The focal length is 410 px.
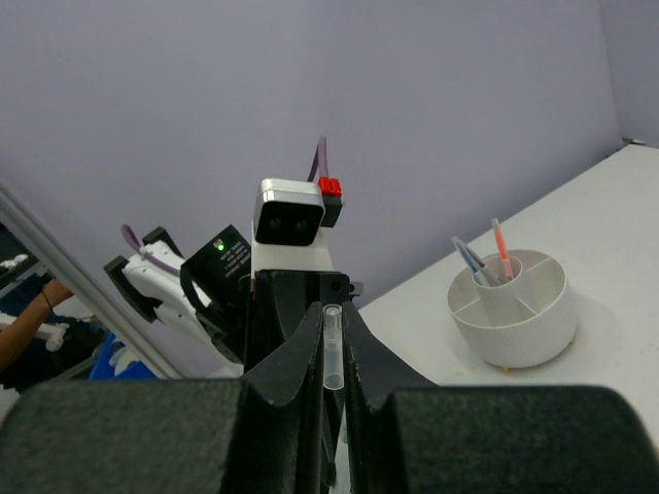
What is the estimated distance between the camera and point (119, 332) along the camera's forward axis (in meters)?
0.750

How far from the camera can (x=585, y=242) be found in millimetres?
644

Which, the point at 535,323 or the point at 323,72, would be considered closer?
the point at 535,323

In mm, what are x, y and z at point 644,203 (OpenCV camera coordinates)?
(496, -81, 647)

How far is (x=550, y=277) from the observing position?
1.669ft

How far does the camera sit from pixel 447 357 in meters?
0.593

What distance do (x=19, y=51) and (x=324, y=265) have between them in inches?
23.85

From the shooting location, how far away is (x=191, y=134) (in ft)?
2.163

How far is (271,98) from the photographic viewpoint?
666mm

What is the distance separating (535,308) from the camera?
1.648 ft

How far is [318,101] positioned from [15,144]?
1.554 ft

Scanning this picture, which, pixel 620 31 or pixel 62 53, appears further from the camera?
pixel 620 31

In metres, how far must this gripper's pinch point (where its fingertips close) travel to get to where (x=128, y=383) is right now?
0.117

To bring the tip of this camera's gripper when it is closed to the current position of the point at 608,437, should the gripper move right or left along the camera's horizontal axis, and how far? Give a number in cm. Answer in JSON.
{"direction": "right", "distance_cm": 2.2}

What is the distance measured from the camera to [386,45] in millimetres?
674

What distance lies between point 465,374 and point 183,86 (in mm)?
602

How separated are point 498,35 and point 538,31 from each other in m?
0.079

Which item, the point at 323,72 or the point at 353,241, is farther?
the point at 353,241

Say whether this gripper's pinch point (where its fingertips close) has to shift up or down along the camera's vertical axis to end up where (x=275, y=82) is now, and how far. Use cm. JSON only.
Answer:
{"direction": "up", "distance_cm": 29.6}

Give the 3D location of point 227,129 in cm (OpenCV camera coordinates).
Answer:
(-18.3, -20.6, 66.9)

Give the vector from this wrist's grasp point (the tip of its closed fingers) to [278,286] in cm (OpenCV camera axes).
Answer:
(-3.5, 0.2, 9.7)

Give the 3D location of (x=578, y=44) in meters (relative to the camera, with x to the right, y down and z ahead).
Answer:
(0.449, -0.390, 0.747)

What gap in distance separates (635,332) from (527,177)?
1.417ft

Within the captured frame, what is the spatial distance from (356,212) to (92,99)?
47.0 cm

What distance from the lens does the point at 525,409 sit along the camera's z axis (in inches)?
1.26

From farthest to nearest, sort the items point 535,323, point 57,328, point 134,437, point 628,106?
point 57,328 → point 628,106 → point 535,323 → point 134,437

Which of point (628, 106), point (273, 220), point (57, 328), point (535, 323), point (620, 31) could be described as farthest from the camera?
point (57, 328)
